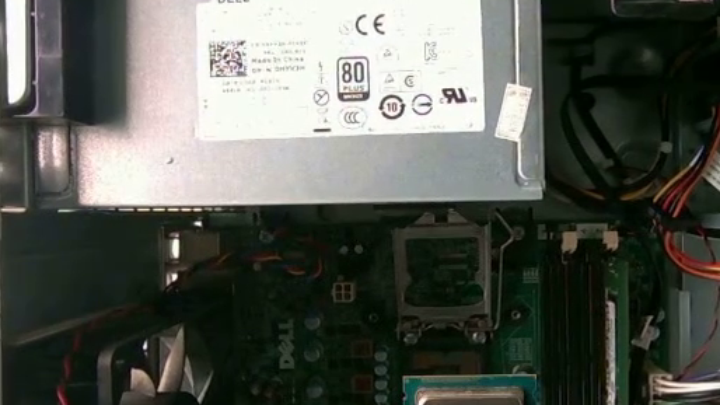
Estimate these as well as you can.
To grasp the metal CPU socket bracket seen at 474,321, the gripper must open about 0.050 m.
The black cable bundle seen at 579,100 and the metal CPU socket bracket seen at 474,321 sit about 0.132 m from each other.
